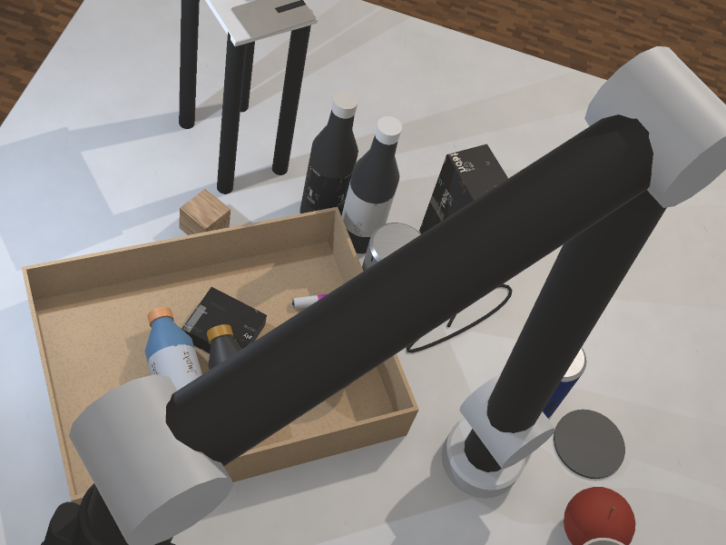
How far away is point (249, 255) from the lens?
136.5cm

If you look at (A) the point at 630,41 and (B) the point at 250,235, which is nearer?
(B) the point at 250,235

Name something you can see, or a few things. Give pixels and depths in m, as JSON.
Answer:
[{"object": "coaster", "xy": [589, 443], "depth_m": 1.299}, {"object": "block", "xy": [203, 214], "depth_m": 1.340}]

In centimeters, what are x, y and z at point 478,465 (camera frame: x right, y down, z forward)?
(13.6, 22.7, 121.4)

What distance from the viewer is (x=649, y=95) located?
67.4 cm

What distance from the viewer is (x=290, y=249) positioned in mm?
1385

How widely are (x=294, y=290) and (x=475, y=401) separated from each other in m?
0.320

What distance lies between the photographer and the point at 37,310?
1276mm

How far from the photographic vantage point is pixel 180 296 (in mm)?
1319

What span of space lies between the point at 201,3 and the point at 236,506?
0.817 meters

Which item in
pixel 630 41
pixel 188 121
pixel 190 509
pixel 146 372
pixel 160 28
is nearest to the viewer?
pixel 190 509

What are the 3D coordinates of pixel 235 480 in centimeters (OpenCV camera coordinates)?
(-14.8, 24.1, 119.7)

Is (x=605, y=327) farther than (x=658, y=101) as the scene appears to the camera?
Yes

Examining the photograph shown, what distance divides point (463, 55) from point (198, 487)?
1.152 m

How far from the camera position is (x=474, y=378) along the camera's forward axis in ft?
4.355

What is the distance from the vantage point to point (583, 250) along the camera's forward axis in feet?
2.660

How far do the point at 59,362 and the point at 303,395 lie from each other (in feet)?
2.230

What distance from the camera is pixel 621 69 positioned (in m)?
0.685
